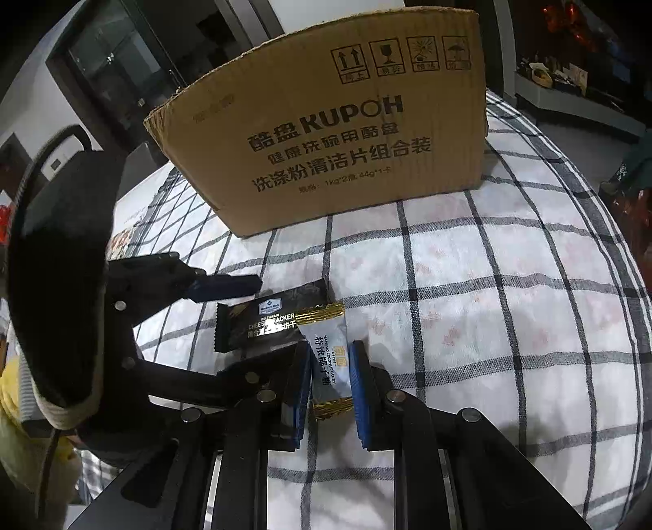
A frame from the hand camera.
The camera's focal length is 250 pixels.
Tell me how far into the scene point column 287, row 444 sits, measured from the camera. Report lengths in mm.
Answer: ~66 mm
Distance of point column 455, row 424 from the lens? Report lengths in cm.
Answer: ~6.3 cm
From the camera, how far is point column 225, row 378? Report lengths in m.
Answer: ~0.105 m
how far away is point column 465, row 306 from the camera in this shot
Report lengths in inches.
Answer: ~5.5 in
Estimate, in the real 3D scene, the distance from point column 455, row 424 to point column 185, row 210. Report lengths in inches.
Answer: ~16.2 in
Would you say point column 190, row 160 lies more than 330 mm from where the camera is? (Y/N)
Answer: N
